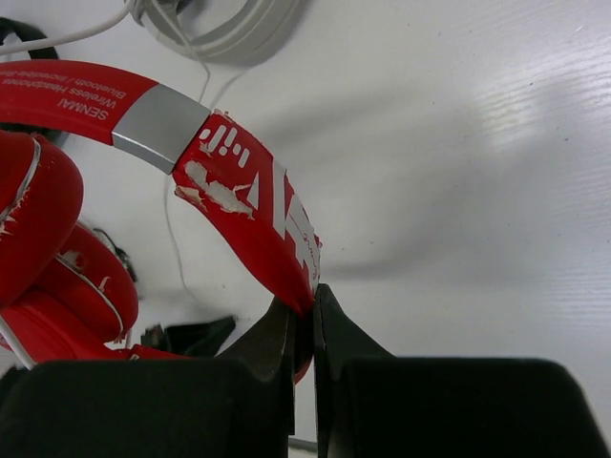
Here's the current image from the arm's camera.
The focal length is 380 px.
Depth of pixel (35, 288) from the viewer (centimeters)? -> Approximately 16.6 cm.
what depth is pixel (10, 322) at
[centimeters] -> 16.4 cm, roughly.
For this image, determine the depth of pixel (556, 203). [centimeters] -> I'd estimate 25.9 cm.
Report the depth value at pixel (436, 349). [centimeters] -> Estimated at 33.8 cm.
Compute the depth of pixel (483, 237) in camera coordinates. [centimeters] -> Roughly 29.1 cm.
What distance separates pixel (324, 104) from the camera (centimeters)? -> Somewhere near 32.9 cm.
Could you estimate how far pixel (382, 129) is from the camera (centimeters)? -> The depth is 30.9 cm.
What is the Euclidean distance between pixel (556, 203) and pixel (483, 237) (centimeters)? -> Around 5.4 cm, point to point.
